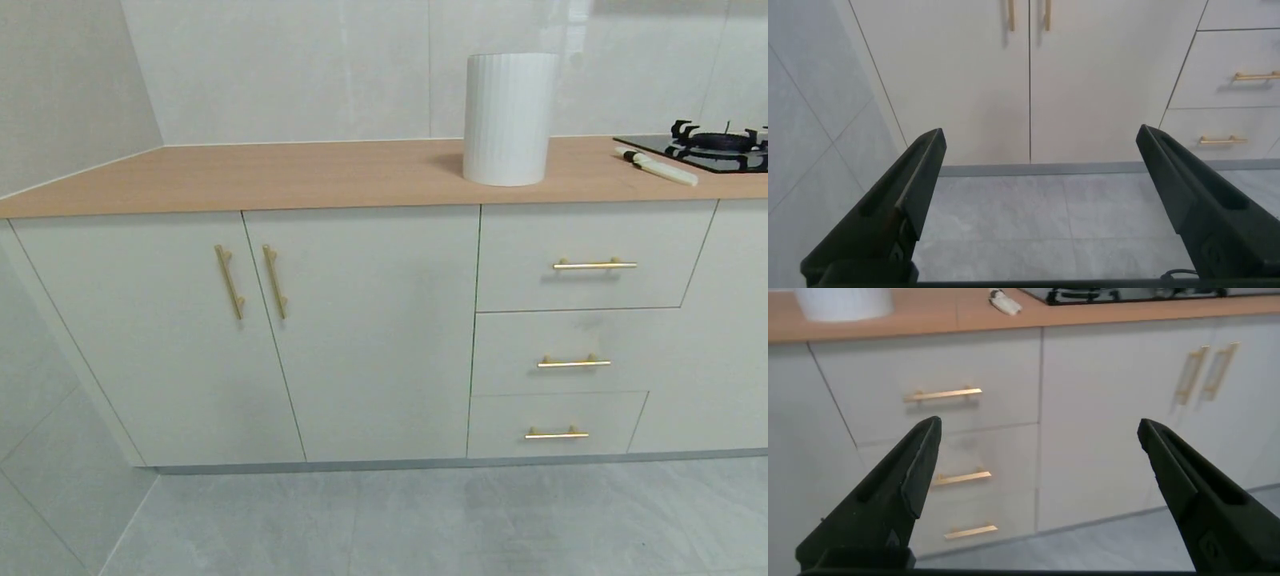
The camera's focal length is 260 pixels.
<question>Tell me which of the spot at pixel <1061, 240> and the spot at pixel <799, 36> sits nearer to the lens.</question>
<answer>The spot at pixel <799, 36>.</answer>
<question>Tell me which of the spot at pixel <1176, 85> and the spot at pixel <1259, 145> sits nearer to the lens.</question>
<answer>The spot at pixel <1176, 85>.</answer>
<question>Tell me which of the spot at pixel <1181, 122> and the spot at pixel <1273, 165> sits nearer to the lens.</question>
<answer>The spot at pixel <1181, 122>.</answer>
